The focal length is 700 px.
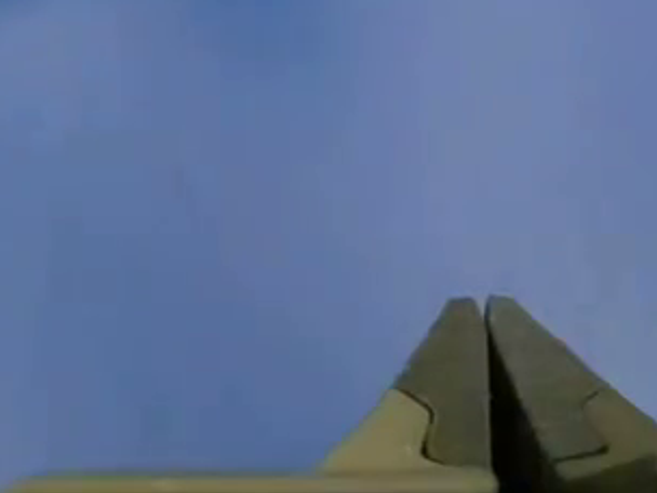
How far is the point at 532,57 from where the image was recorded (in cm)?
20.2

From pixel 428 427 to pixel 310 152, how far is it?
143mm

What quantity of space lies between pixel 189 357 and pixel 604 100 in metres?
0.13

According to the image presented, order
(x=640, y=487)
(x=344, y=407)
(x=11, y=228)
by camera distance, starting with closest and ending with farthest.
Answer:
1. (x=640, y=487)
2. (x=344, y=407)
3. (x=11, y=228)

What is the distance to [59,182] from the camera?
212mm

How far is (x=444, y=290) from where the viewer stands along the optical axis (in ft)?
0.58

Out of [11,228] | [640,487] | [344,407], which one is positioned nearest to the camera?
[640,487]

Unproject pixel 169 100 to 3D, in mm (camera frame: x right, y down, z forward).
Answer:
(-47, -44, 217)

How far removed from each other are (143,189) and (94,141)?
0.03m

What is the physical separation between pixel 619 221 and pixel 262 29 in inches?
4.85

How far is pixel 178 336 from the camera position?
186mm

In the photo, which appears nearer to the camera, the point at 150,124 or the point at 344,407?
the point at 344,407

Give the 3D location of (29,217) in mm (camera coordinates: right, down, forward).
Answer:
(-84, -9, 209)

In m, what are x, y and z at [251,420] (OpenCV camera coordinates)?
(-0.018, 0.042, 0.174)

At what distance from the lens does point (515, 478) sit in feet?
0.26

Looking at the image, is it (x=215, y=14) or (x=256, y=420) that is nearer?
(x=256, y=420)

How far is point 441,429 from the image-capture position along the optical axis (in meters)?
0.07

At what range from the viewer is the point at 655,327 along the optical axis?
0.541 ft

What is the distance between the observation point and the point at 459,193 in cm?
18.9

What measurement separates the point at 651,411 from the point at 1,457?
15.6 cm

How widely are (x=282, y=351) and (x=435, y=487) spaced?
0.15m

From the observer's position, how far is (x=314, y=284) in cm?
18.5
